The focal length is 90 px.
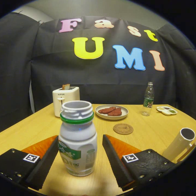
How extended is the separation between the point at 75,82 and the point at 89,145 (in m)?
0.691

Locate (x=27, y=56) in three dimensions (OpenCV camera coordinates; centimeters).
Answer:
(-64.7, -47.4, 55.8)

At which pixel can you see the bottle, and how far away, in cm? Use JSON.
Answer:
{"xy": [77, 139], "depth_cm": 9.4}

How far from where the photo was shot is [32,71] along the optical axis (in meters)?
0.663

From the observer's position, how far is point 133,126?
1.215 feet

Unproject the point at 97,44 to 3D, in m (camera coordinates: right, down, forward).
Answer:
(0.020, -0.566, 0.681)

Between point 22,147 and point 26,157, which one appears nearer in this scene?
point 26,157

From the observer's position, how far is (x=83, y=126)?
3.88 inches

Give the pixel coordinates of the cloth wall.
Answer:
(2, 76)

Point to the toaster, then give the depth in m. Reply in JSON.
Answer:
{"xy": [65, 99], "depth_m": 0.401}

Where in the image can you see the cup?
(180, 143)

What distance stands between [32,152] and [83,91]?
27.62 inches

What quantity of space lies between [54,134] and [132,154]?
0.291 m

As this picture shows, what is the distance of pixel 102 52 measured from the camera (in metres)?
0.701

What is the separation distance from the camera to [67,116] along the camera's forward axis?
91 mm

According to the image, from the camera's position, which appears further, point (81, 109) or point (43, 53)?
point (43, 53)

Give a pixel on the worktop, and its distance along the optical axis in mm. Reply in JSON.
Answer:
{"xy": [151, 130], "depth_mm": 316}

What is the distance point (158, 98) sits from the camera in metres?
0.824

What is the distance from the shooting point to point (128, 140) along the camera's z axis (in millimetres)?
272

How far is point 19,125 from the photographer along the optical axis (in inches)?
11.14

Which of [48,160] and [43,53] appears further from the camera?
[43,53]

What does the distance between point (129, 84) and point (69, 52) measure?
63.1cm
